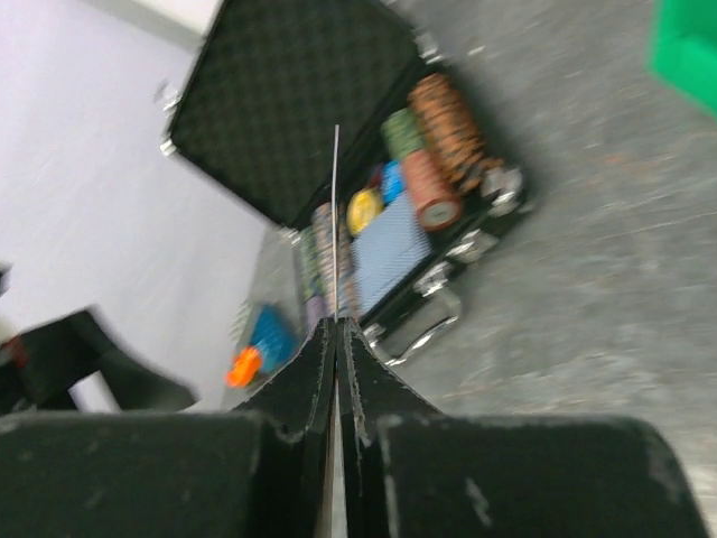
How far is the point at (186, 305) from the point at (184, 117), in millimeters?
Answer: approx. 371 mm
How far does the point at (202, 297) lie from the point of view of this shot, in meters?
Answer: approx. 0.86 m
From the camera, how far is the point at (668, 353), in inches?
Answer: approx. 11 in
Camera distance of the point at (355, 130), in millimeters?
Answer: approx. 551 mm
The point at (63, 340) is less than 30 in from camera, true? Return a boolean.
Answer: true
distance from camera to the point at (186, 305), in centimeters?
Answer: approx. 85 cm
